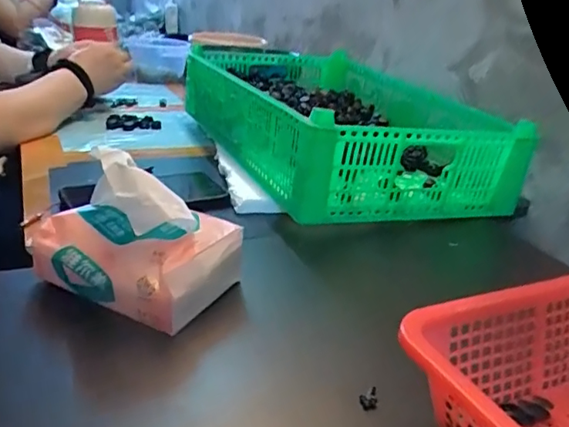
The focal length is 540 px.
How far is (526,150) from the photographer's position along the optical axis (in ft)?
1.99

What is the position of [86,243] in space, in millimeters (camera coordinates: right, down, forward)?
(-150, 23, 410)

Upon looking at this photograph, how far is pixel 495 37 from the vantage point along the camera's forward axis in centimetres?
72.5

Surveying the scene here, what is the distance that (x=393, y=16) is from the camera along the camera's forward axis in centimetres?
93.5

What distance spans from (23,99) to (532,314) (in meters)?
0.65

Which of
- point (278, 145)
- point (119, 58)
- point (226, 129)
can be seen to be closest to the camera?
point (278, 145)

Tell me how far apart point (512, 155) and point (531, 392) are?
1.096 feet

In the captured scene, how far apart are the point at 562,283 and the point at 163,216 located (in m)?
0.27

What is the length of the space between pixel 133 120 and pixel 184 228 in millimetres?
510

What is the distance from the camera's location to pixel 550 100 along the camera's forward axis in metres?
0.66

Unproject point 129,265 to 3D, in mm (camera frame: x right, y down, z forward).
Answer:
(-111, 37, 386)

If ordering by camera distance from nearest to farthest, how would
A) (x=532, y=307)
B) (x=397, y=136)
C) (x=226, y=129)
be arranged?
(x=532, y=307)
(x=397, y=136)
(x=226, y=129)

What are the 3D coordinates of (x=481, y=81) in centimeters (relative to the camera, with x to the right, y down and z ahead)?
(27.4, -18.4, 75.1)

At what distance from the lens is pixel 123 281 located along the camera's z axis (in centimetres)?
38.3

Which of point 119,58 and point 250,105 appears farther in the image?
point 119,58

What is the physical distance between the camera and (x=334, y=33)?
1255 millimetres

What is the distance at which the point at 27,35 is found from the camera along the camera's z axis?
124.6cm

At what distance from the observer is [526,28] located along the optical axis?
27.06 inches

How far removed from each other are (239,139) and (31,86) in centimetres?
28.9

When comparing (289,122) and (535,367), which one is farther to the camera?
(289,122)

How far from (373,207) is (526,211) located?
252mm

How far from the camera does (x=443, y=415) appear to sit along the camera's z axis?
0.945ft

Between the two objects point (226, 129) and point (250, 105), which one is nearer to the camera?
point (250, 105)
